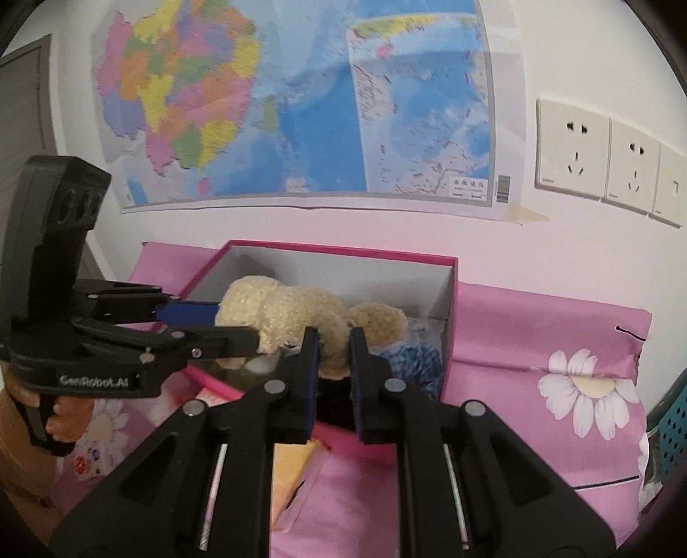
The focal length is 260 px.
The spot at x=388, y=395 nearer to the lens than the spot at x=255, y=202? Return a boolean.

true

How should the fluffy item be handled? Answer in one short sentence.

Grip it gently, since it looks soft and squashes easily.

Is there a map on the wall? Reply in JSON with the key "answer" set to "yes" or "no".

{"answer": "yes"}

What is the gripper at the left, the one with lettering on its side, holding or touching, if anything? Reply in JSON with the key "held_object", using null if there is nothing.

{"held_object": "fluffy cream-coloured plush item"}

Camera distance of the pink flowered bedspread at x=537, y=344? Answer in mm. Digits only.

240

